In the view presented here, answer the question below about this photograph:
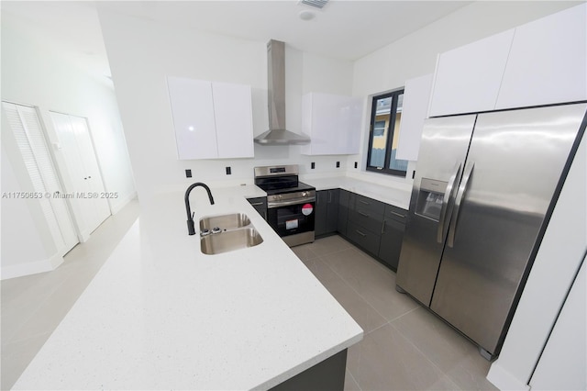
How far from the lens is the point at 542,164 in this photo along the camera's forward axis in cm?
112

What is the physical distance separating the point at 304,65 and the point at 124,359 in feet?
11.2

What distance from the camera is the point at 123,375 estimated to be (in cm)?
53

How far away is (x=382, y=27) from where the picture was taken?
228cm

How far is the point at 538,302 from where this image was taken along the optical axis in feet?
3.73

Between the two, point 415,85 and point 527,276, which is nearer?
point 527,276

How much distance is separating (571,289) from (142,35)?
3920mm

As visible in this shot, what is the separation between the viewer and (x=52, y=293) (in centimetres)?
210

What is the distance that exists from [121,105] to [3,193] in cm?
152

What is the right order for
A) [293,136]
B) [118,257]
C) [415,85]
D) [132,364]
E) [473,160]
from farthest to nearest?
[293,136] → [415,85] → [473,160] → [118,257] → [132,364]

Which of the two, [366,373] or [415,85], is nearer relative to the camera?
[366,373]

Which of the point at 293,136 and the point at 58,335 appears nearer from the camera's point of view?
the point at 58,335

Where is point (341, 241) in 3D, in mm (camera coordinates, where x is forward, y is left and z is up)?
(3131, -747, -719)

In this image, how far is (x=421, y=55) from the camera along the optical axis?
91.2 inches

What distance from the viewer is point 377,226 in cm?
252

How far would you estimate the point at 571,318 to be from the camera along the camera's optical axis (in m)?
1.01

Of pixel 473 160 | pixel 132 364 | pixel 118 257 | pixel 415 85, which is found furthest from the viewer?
pixel 415 85

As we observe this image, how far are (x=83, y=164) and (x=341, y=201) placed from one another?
14.2 feet

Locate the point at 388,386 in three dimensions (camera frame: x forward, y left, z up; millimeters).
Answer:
(1326, -624, -1257)

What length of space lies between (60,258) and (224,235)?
2.73 m

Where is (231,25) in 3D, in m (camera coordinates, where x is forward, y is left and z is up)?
(2.24, 0.69, 1.89)

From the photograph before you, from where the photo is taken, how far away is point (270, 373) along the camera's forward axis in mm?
544

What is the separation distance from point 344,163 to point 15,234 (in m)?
4.40
